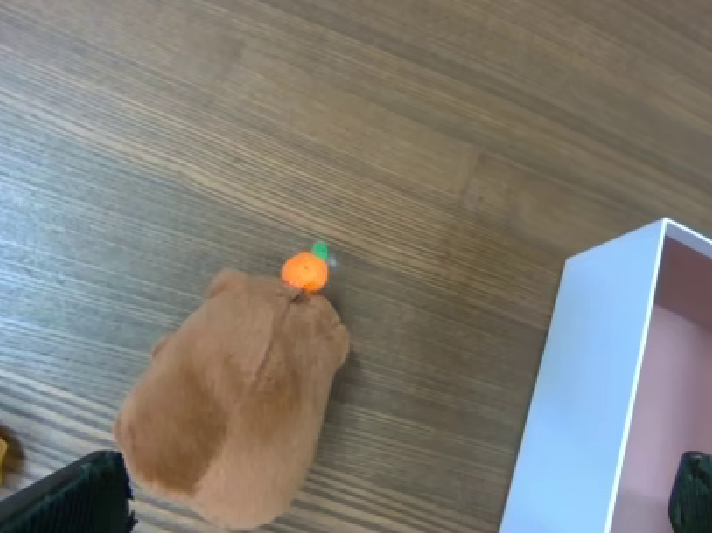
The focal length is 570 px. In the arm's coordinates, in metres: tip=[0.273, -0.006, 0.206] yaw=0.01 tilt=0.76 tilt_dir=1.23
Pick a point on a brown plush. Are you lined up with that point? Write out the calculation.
Brown plush: pixel (217, 425)
Where the gripper would land if it went straight down: (287, 446)
Offset right in the image ~ -0.028 m
Offset up in the image ~ 0.008 m
Image right, in the arm's axes = (cos(yaw), sin(yaw)) = (cos(0.01), sin(0.01)) = (1.000, 0.010)
Image up, in the arm's axes = (-sin(yaw), cos(yaw)) = (-0.010, 1.000)
Move = offset right * image right + offset up * image up = -0.028 * (1.000, 0.010) + 0.008 * (-0.010, 1.000) = (-0.028, 0.008) m
Goal = tip + move = (0.273, -0.006) + (-0.028, 0.008) = (0.245, 0.002) m
Length of the move = sqrt((-0.028)**2 + 0.008**2) = 0.029 m
Lined up (within 0.02 m)? 0.029 >= 0.02, so no
